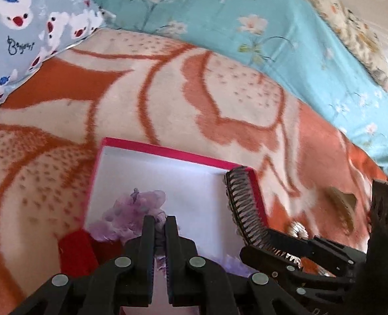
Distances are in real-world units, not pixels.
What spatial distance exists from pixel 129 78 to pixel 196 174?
0.210 metres

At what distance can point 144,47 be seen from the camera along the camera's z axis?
1.234 ft

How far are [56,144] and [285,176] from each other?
1.284 feet

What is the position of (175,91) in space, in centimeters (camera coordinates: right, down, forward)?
(-3.0, -11.8, 35.3)

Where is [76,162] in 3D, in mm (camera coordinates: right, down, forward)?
(-136, 5, 210)

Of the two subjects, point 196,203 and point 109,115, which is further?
point 109,115

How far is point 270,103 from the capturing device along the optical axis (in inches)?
17.25

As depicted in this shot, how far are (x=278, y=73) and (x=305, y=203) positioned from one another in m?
0.312

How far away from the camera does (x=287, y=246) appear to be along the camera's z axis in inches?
6.98

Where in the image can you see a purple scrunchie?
(132,210)

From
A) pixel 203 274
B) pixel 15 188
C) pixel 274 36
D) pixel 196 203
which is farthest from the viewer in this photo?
pixel 274 36

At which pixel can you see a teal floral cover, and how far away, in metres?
[218, 12], 0.363 metres

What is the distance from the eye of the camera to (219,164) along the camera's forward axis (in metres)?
0.276

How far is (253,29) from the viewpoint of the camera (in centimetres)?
38.6

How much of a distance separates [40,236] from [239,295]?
181 millimetres

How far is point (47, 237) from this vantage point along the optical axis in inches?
5.74

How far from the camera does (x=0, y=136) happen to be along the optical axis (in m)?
0.177

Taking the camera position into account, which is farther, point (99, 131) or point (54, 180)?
point (99, 131)

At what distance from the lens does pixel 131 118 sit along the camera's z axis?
0.290 m
